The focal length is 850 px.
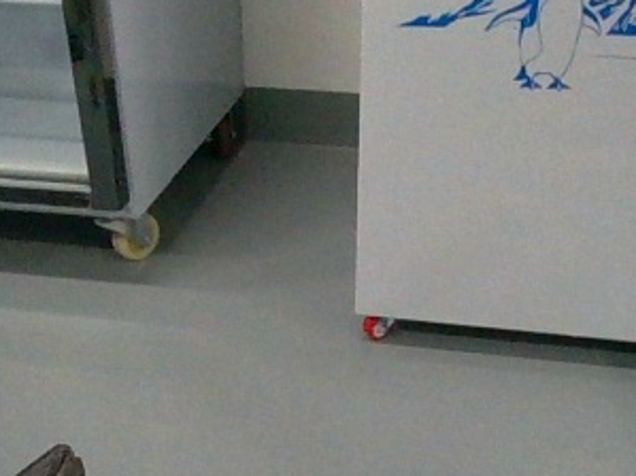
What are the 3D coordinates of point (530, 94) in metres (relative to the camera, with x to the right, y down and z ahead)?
(0.200, -0.134, 0.802)

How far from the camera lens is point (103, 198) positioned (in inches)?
39.67

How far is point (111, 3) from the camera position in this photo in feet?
3.026

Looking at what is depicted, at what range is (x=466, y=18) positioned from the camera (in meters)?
0.784

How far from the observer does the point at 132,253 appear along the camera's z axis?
1.123m

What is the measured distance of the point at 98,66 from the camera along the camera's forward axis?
0.943 metres

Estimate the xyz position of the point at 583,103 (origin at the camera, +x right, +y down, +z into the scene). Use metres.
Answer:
(0.249, -0.125, 0.797)

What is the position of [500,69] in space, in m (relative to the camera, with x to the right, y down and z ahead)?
(0.170, -0.156, 0.798)

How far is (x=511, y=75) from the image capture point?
79.9 cm

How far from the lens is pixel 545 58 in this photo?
30.90 inches

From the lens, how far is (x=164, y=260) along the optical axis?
1.142 m

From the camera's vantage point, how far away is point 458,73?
808 millimetres
